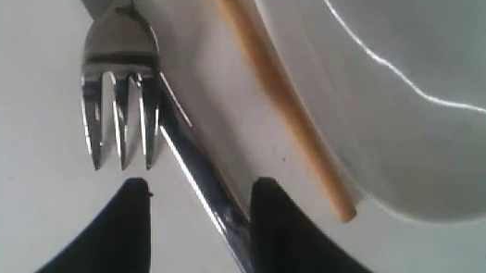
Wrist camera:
Question: Relative to my fingertips, how far to the side is the large white plate at pixel (381, 18)?
(A) right 6.1 centimetres (B) left 6.1 centimetres
Answer: A

Question: How far sideways, vertically and forward or back is the fork at pixel (120, 65) from the tool tip?
(A) right 2.5 centimetres / up 2.9 centimetres / forward 3.4 centimetres (B) right 2.5 centimetres / down 2.9 centimetres / forward 3.4 centimetres (C) left 2.5 centimetres / down 2.9 centimetres / forward 3.4 centimetres (D) left 2.5 centimetres / up 2.9 centimetres / forward 3.4 centimetres
Answer: D

Question: Would the wooden chopstick at pixel (256, 50) remain out ahead of the end effector after it moves 7 centimetres forward?
(A) No (B) Yes
Answer: A

Question: Estimate the distance from the fingertips to the knife at pixel (194, 152).
(A) 0.7 centimetres (B) 1.5 centimetres (C) 3.1 centimetres (D) 0.3 centimetres
Answer: C

Question: Determine the vertical component, in the gripper camera image, of the large white plate at pixel (381, 18)'s offset from the gripper's pointing line.
(A) up 4.0 centimetres (B) down 4.0 centimetres
Answer: A

Question: Must the end effector translate rightward to align with the wooden chopstick at pixel (256, 50)?
(A) Yes (B) No
Answer: A

Question: How much more must the gripper move forward for its fingers to be level with the large white plate at pixel (381, 18)?
(A) 5.1 centimetres (B) 10.9 centimetres
Answer: A

